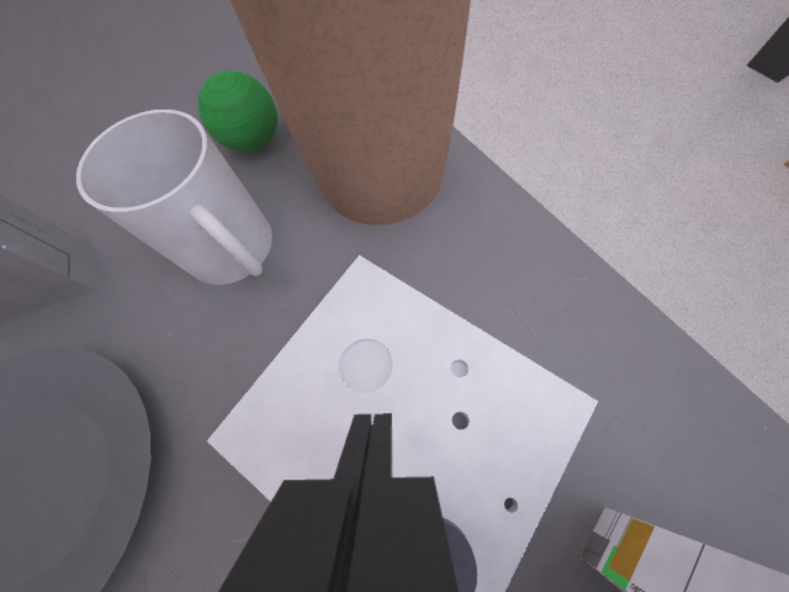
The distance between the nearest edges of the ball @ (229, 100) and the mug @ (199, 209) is 4.5 centimetres.
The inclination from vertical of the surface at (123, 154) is 0°.
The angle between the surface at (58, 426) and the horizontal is 0°.
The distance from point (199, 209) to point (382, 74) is 13.2 centimetres.
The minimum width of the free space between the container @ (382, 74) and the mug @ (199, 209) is 4.8 centimetres.
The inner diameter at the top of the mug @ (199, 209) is 7.5 centimetres.
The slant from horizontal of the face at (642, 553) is 90°.
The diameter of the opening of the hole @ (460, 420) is 1.1 centimetres.
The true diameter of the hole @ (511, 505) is 0.8 centimetres.
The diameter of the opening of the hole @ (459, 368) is 1.2 centimetres.
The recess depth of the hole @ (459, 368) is 0.9 centimetres.
